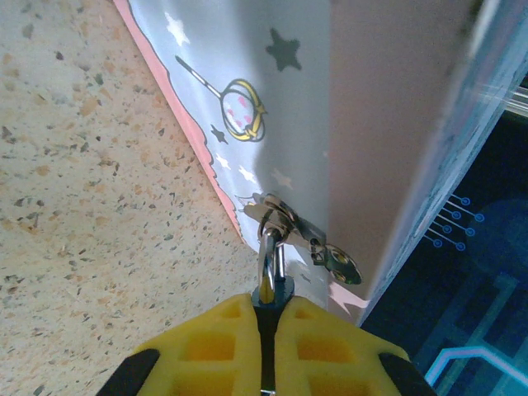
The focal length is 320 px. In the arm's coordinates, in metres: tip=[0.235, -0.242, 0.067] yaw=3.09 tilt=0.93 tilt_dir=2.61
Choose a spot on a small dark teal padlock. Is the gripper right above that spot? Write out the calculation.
Small dark teal padlock: at (272, 294)
Going straight down, the gripper lands at: (150, 215)
Error right in the picture ≈ 0.001 m
Error up in the picture ≈ 0.010 m (measured parallel to the ground, though from here the point appears below the landing spot)
Picture right, in the arm's axes = (cos(yaw), sin(yaw)) = (cos(3.09), sin(3.09)) = (-0.999, 0.052)
Picture up, in the arm's axes = (-sin(yaw), cos(yaw)) = (-0.052, -0.999)
Move = error right * picture right + error up * picture up = 0.001 * (-0.999, 0.052) + 0.010 * (-0.052, -0.999) = (-0.002, -0.010) m
New position = tip + move = (0.235, -0.242) + (-0.002, -0.010) = (0.233, -0.252) m
Length of the move = sqrt((-0.002)^2 + (-0.010)^2) = 0.010 m
Lined up (within 0.02 m)? 0.010 < 0.02, so yes
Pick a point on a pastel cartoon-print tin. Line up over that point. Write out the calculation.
Pastel cartoon-print tin: at (272, 98)
Going straight down, the gripper lands at: (150, 215)
Error right in the picture ≈ 0.016 m
Error up in the picture ≈ 0.059 m
Picture right, in the arm's axes = (cos(yaw), sin(yaw)) = (cos(3.09), sin(3.09)) = (-0.999, 0.052)
Picture up, in the arm's axes = (-sin(yaw), cos(yaw)) = (-0.052, -0.999)
Move = error right * picture right + error up * picture up = 0.016 * (-0.999, 0.052) + 0.059 * (-0.052, -0.999) = (-0.019, -0.058) m
New position = tip + move = (0.235, -0.242) + (-0.019, -0.058) = (0.216, -0.300) m
Length of the move = sqrt((-0.019)^2 + (-0.058)^2) = 0.061 m
Already lined up (within 0.02 m)? 0.061 >= 0.02, so no
